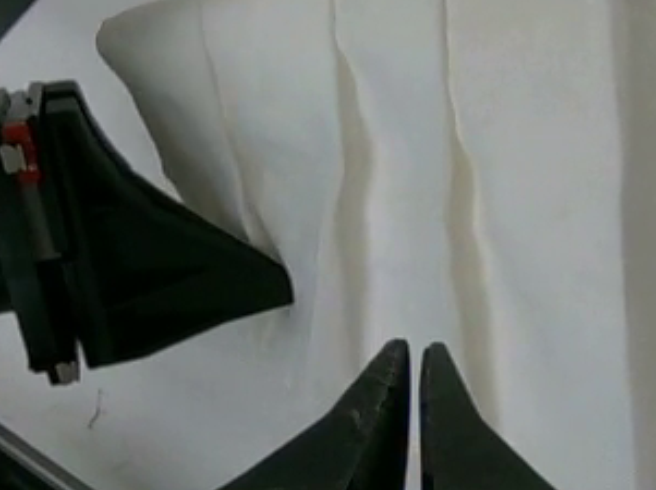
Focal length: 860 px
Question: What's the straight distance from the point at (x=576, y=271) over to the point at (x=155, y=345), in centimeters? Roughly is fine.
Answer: I'd say 17 cm.

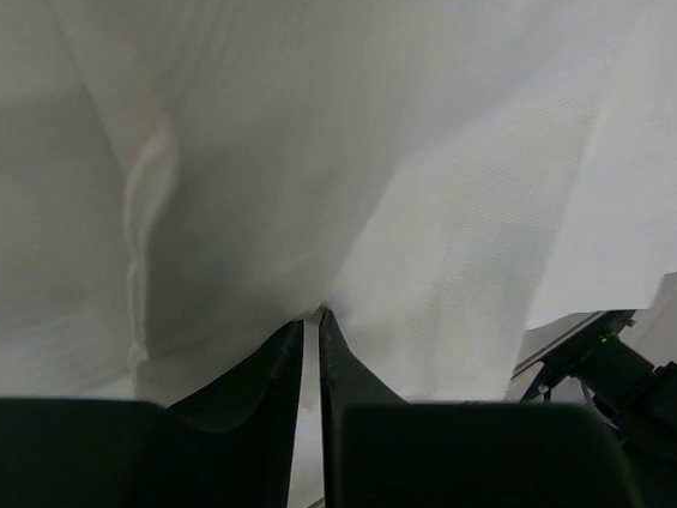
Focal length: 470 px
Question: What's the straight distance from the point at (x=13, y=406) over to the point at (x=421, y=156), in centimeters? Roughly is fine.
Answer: I'd say 13 cm.

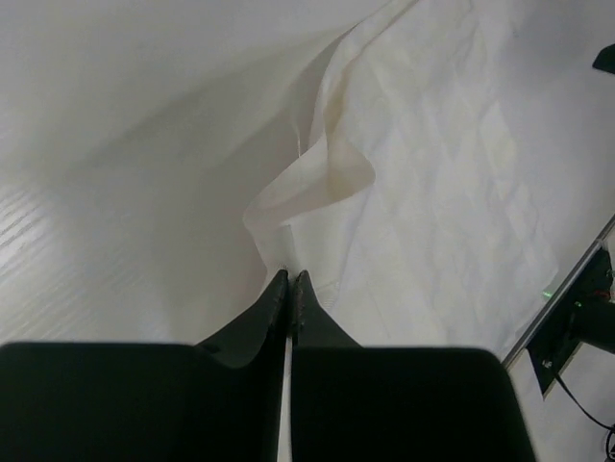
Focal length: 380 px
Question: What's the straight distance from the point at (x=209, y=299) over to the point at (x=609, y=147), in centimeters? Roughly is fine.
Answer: I'd say 54 cm.

